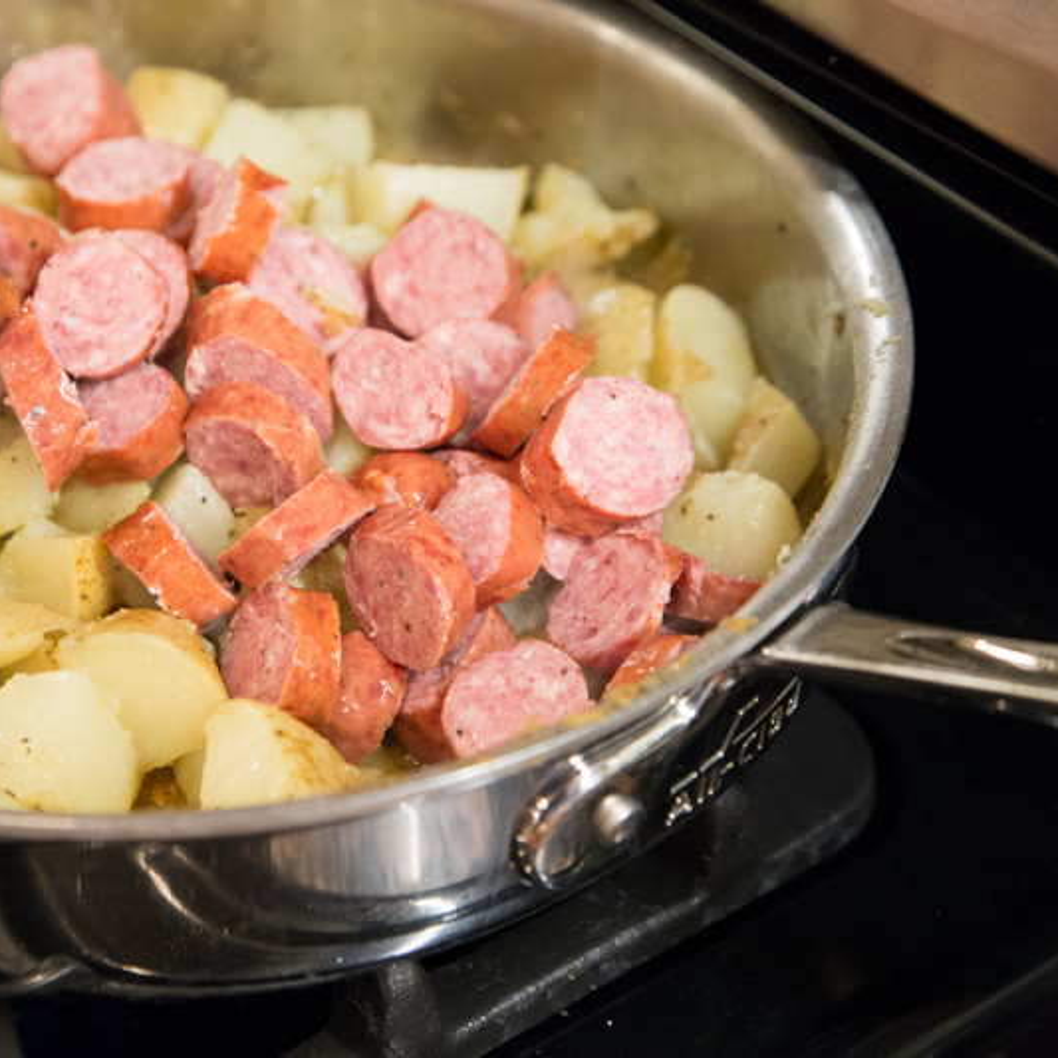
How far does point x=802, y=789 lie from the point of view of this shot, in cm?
~33.5 cm
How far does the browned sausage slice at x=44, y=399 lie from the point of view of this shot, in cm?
~32.1 cm
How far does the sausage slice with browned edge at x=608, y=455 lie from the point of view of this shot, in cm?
~32.4 cm
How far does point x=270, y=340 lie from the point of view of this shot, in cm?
~33.4 cm
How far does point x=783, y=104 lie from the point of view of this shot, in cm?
~35.8 cm
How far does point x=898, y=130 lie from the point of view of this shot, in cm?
~33.3 cm
